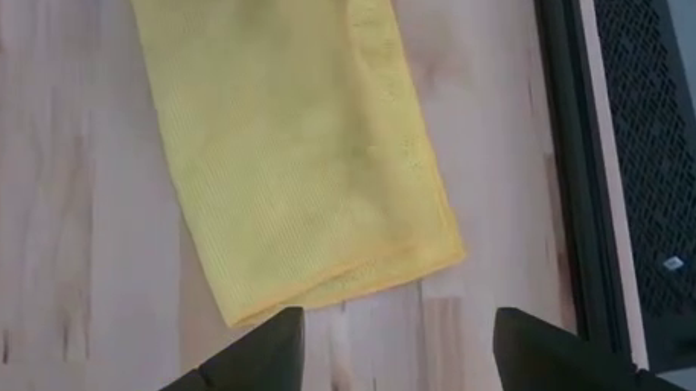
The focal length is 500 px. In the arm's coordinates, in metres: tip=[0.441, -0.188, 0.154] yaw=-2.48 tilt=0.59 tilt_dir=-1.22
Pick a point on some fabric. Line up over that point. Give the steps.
Fabric: pixel (299, 152)
Going straight down, the gripper lands at: (313, 332)
Offset right in the picture: about -0.010 m
Offset up in the picture: about 0.101 m
Picture right, in the arm's axes = (cos(yaw), sin(yaw)) = (cos(-2.48), sin(-2.48)) = (-0.789, -0.614)
Picture up, in the arm's axes = (-sin(yaw), cos(yaw)) = (0.614, -0.789)
Move = offset right * picture right + offset up * picture up = -0.010 * (-0.789, -0.614) + 0.101 * (0.614, -0.789) = (0.070, -0.074) m
Goal = tip + move = (0.441, -0.188) + (0.070, -0.074) = (0.511, -0.262) m
Distance to move = sqrt(0.070^2 + (-0.074)^2) = 0.102 m
Lined up before moving (within 0.02 m)? 0.102 >= 0.02, so no
